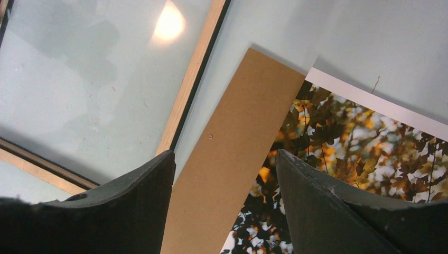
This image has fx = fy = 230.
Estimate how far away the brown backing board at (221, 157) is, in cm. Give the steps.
Real size ≈ 8.6 cm
Opposite edges: (196, 145), (256, 175)
Size in pixels = √((256 - 196)² + (175 - 145)²) = 67 px
Depth = focal length × real size / size in pixels = 230 × 8.6 / 67 = 29.5 cm
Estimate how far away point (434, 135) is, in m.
0.252
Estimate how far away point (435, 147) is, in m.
0.252
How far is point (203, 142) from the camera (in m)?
0.295
